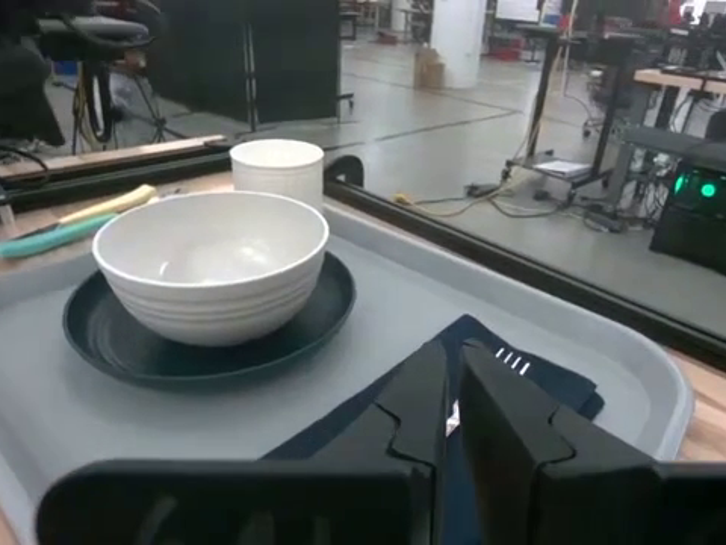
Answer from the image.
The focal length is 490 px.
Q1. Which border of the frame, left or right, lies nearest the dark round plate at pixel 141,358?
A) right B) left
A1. B

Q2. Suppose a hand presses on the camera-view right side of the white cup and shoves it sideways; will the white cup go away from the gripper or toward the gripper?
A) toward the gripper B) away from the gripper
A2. B

